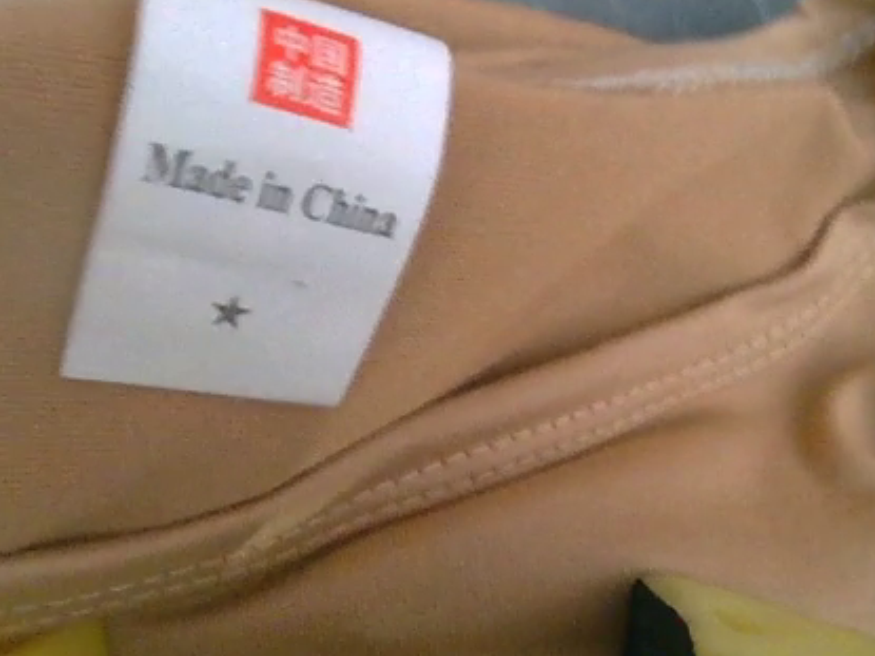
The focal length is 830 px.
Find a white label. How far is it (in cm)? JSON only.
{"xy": [275, 161], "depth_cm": 8.2}
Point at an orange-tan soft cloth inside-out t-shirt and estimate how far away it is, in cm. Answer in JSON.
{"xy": [707, 334], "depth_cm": 12.0}
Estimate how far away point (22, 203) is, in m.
0.08
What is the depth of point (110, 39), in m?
0.08
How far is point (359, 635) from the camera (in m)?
0.11
